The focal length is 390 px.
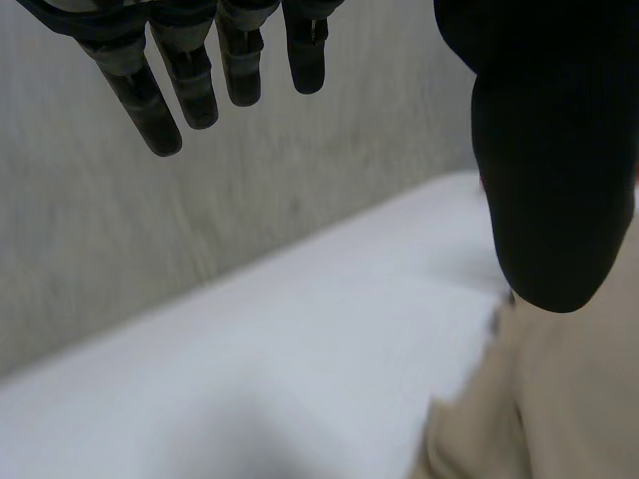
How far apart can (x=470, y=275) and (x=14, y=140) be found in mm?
626

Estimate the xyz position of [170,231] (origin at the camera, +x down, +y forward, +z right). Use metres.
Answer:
(-0.013, 0.656, -0.249)

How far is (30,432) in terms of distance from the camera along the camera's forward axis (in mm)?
394

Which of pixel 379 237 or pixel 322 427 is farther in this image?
pixel 379 237

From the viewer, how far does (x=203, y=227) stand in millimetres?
686

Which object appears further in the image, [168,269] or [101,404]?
[168,269]

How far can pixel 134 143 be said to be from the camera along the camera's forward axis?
61.0cm

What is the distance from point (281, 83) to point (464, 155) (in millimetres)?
566

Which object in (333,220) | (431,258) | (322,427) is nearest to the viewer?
(322,427)

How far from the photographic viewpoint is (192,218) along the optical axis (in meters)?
0.673

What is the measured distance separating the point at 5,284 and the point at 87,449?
12.73 inches

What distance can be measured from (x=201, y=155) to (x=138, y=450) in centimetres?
46.9

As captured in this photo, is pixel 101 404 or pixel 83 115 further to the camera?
pixel 83 115

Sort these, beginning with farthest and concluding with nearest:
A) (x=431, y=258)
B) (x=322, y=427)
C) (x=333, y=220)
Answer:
(x=333, y=220)
(x=431, y=258)
(x=322, y=427)

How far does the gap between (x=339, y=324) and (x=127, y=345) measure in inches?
11.49

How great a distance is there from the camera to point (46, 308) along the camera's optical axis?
0.570 metres

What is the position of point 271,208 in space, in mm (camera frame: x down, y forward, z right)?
(-59, 751, -92)

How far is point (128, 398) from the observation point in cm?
40.5

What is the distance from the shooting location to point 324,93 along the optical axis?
0.779 m

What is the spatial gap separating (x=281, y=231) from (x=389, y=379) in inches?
18.48

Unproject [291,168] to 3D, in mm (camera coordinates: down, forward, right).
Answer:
(-138, 763, -54)

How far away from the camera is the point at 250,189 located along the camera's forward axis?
28.44 inches

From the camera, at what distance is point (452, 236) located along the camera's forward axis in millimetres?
598
